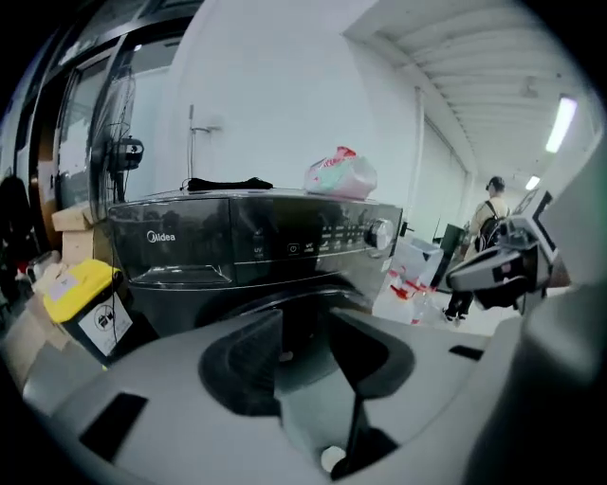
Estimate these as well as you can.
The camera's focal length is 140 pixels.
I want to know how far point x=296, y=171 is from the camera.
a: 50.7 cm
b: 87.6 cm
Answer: b: 87.6 cm
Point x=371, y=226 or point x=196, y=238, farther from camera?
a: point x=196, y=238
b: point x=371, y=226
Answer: b: point x=371, y=226
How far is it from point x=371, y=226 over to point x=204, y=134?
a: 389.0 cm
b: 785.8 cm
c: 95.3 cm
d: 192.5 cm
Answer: c: 95.3 cm
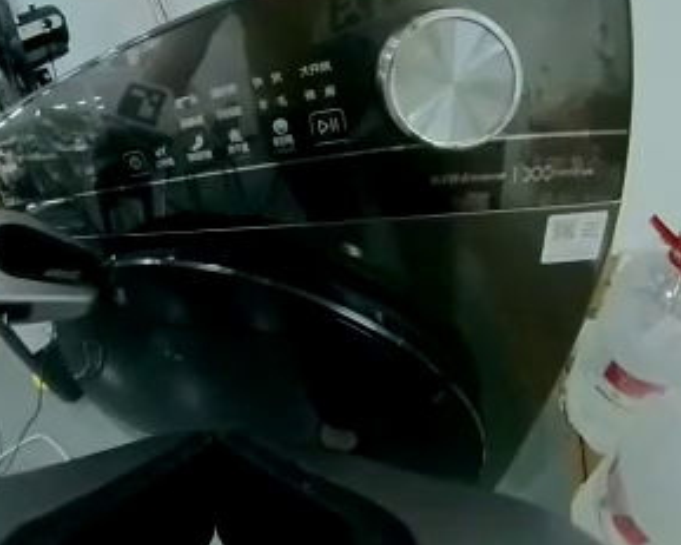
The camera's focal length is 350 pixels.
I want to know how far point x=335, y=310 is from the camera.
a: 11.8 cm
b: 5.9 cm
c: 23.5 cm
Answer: c: 23.5 cm
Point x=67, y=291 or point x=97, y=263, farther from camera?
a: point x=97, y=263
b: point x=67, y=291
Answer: a: point x=97, y=263
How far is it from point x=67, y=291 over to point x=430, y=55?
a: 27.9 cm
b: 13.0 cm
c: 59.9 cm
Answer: a: 27.9 cm
